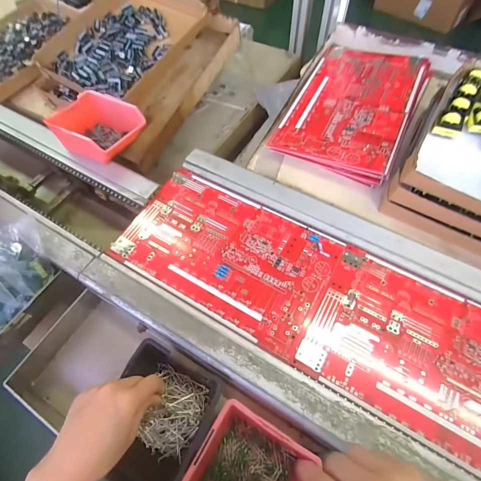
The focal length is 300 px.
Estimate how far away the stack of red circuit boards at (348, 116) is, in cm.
55.0
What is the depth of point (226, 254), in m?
0.454
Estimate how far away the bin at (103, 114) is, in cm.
53.6
